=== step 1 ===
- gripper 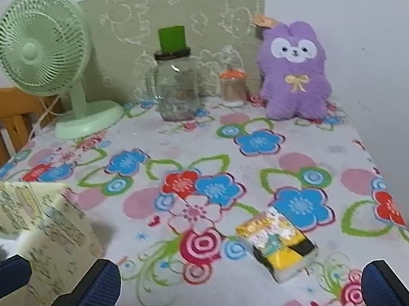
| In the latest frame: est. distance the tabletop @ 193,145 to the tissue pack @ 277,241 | 10.8 inches |
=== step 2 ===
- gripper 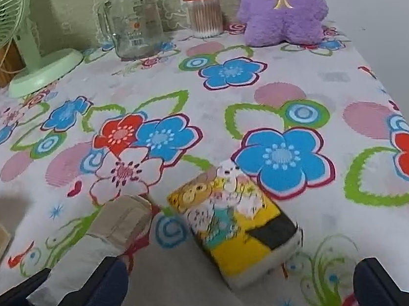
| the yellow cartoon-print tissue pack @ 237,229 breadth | 1.9 inches |
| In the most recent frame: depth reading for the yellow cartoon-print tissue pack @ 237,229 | 6.3 inches |
